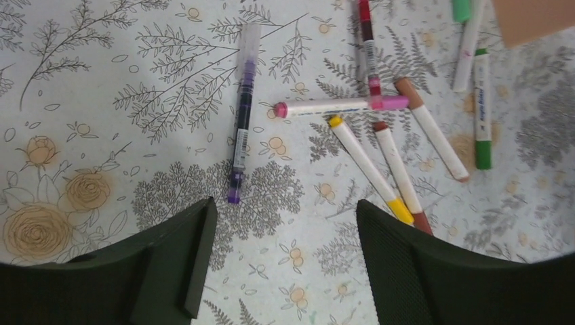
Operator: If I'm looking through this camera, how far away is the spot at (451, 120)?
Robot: 29 centimetres.
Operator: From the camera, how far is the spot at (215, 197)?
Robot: 23 centimetres.
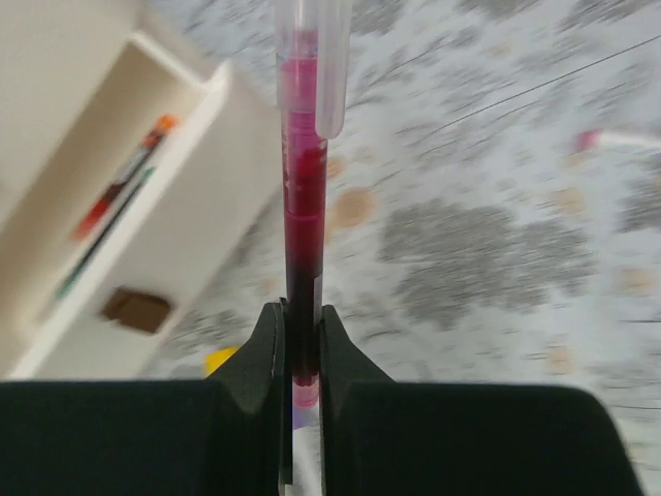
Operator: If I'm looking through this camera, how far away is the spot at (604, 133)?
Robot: 28 centimetres.
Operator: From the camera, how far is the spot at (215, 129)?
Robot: 21 centimetres.
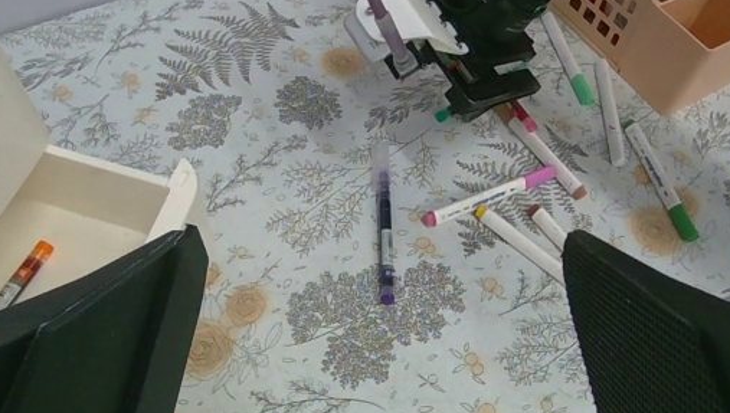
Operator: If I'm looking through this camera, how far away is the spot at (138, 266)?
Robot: 12 centimetres.
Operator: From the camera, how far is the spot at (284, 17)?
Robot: 61 centimetres.
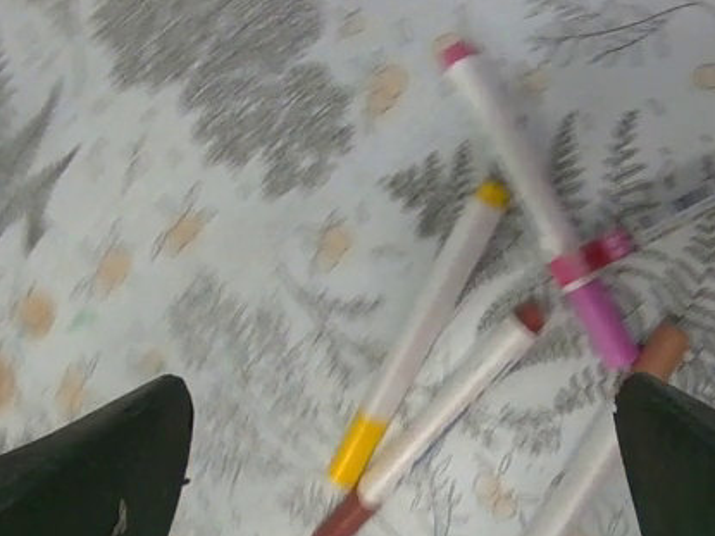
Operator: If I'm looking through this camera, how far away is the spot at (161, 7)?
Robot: 30 centimetres.
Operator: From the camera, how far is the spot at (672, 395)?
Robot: 12 centimetres.
